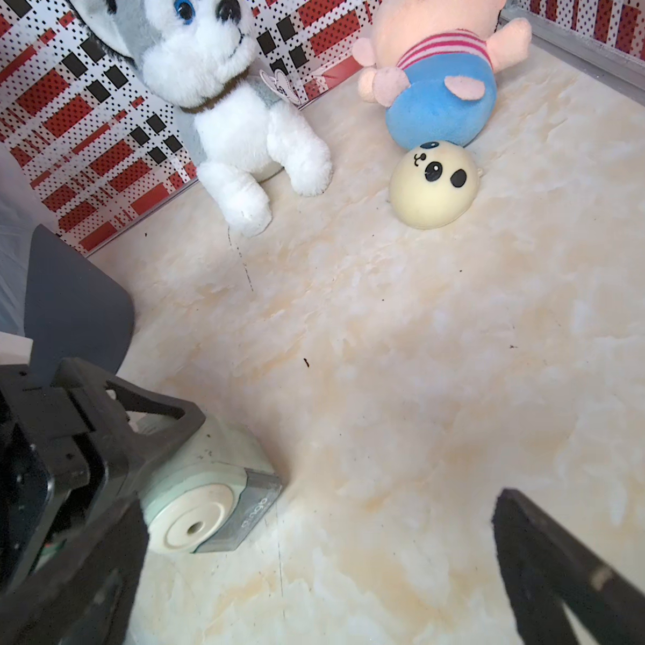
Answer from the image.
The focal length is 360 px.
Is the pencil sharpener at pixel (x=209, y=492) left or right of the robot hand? left
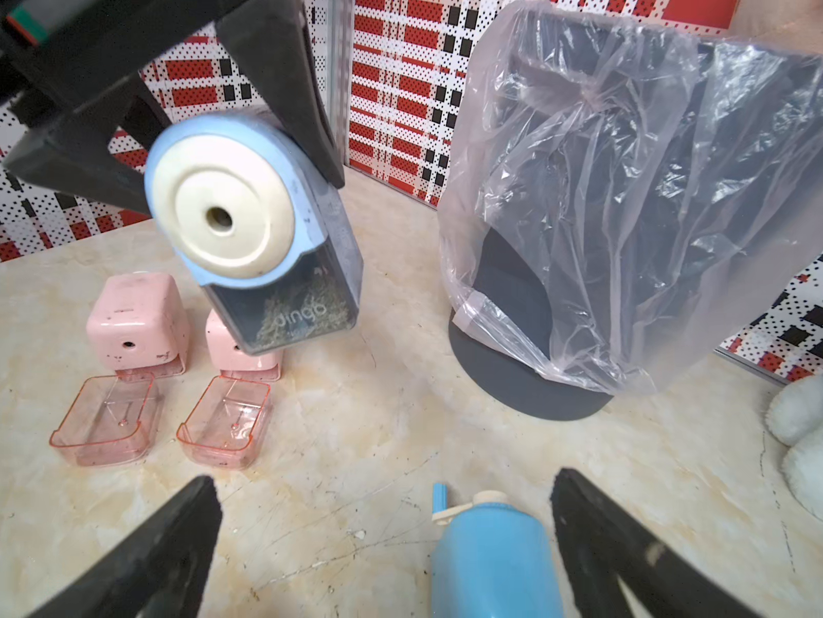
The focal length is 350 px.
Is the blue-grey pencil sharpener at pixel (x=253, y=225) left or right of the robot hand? left
